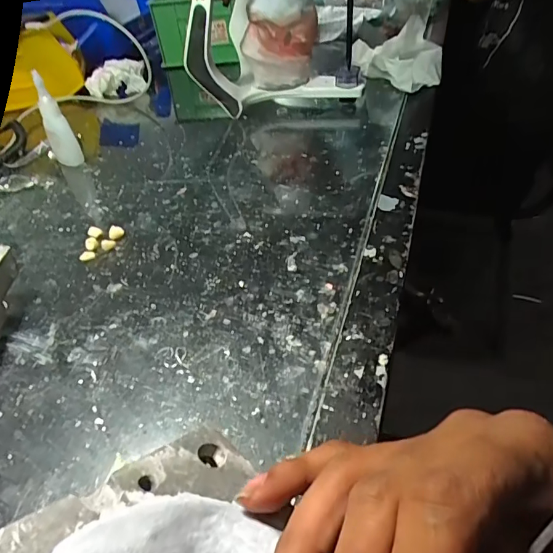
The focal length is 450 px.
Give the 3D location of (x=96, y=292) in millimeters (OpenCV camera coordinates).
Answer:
(-126, 11, 315)

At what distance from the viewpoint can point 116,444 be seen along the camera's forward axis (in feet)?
0.75

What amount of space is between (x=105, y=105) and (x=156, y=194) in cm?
27.4

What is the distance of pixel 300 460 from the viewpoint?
0.17 metres

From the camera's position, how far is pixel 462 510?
10.9 centimetres

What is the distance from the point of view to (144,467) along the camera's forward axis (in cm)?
15.8

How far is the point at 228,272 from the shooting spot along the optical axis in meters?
0.32

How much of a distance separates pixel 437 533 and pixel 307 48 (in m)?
0.50

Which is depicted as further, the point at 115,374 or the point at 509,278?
the point at 509,278

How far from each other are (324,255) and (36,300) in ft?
0.67

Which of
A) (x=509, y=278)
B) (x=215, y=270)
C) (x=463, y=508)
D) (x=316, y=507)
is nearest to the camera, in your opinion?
(x=463, y=508)

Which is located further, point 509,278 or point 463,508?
point 509,278

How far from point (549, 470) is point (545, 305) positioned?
137.1 centimetres

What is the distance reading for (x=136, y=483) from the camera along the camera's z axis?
0.15 metres

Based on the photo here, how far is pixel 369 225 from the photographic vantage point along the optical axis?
349 millimetres

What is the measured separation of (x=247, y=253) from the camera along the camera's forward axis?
0.33 meters

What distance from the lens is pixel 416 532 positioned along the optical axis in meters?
0.11

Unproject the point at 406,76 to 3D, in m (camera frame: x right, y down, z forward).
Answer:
(0.157, -0.241, 0.541)

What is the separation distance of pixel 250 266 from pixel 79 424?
14.8cm

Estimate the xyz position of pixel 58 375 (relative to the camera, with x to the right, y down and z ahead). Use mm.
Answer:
(-127, 58, 263)

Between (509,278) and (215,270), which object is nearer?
(215,270)

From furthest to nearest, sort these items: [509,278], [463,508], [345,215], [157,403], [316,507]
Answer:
[509,278]
[345,215]
[157,403]
[316,507]
[463,508]

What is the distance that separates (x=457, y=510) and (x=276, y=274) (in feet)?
0.71
